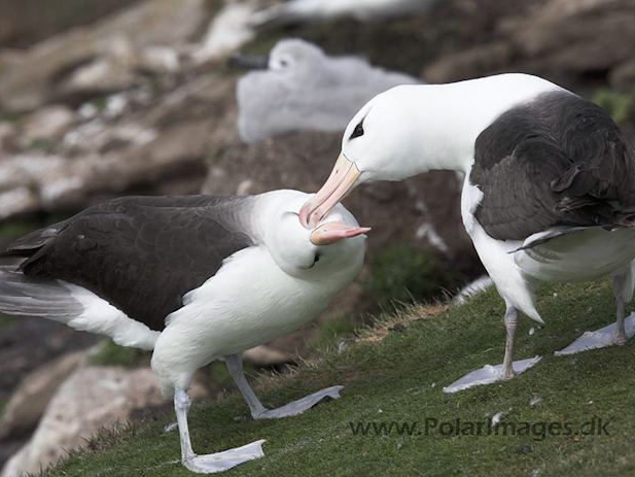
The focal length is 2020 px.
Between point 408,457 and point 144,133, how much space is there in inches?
796

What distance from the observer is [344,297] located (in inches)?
717

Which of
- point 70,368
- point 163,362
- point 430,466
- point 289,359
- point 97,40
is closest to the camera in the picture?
point 430,466

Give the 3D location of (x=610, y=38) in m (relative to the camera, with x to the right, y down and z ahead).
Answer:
(3.97, -2.71, 27.41)

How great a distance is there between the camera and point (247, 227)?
447 inches

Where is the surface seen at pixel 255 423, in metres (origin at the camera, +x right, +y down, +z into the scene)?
(-0.37, 1.11, 12.17)

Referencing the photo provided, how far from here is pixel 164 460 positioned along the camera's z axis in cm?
1173

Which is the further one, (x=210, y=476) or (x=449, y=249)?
(x=449, y=249)

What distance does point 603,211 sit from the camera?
8734 millimetres

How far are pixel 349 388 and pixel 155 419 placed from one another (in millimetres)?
1875

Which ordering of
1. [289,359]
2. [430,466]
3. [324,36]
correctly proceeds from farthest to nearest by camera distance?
1. [324,36]
2. [289,359]
3. [430,466]

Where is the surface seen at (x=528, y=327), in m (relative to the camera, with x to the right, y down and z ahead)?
(1.31, 0.55, 12.55)

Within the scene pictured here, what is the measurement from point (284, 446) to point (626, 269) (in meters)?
2.10

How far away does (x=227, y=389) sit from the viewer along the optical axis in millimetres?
17506

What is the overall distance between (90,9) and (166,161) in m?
18.5

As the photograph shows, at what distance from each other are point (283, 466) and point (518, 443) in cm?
153

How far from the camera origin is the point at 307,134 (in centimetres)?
1914

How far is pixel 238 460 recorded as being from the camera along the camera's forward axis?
1081cm

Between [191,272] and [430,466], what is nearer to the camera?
[430,466]

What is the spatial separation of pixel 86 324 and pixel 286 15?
19960 millimetres

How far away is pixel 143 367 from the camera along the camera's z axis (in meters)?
19.4

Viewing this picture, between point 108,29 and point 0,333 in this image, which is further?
point 108,29

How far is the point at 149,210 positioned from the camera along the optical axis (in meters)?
11.8
